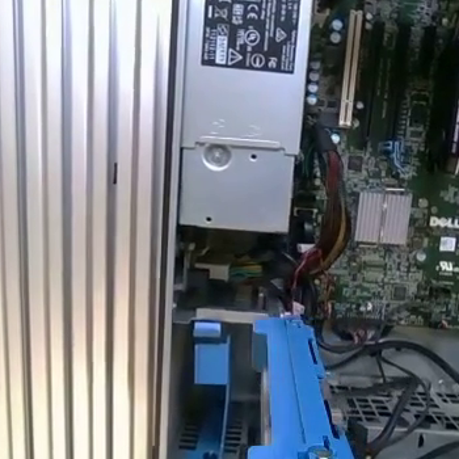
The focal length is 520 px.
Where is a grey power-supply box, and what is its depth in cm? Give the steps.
Location: (248, 30)
Endpoints: (184, 99), (302, 109)
Apparent size = √((302 - 184)² + (109 - 99)²) = 118 px
True size ≈ 6.7 cm
Distance = focal length · true size / apparent size = 520 · 6.7 / 118 = 29.5 cm
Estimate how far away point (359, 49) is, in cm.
41.9
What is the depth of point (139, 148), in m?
0.479
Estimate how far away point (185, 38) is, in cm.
28.4
